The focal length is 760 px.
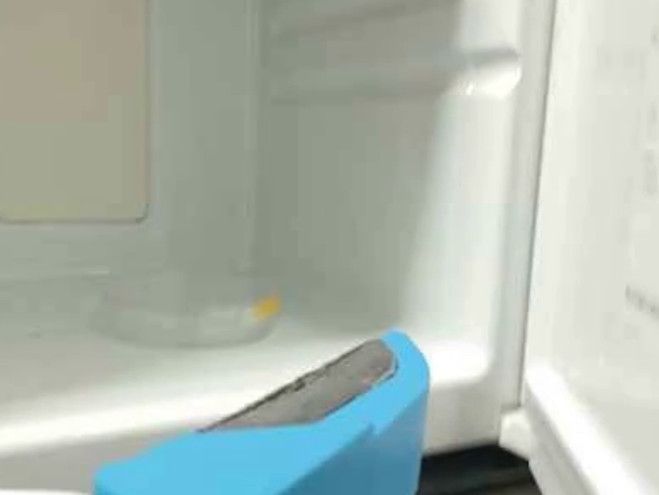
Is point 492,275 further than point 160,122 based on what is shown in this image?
No

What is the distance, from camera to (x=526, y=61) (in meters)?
0.330

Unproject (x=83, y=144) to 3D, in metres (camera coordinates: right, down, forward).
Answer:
(-0.164, -0.068, 0.504)

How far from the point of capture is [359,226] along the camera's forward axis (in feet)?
1.454

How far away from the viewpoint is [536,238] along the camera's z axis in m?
0.342

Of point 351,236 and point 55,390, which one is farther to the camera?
point 351,236

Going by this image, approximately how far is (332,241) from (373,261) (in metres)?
0.045

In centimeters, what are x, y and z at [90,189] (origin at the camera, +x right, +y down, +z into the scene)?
(-16.1, -3.9, 51.0)

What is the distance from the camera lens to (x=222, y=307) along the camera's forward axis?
374 mm

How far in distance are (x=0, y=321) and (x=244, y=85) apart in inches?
9.46

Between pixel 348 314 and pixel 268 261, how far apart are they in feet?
0.405

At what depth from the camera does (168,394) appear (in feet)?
0.961

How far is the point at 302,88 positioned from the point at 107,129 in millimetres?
134

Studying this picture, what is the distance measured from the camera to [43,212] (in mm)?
500

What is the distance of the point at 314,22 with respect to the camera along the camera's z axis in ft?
1.579

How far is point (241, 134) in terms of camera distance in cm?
54.3

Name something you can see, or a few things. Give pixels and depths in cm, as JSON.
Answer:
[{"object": "dish", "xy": [183, 317], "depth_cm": 36.4}]

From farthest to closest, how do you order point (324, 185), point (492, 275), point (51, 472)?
point (324, 185)
point (492, 275)
point (51, 472)
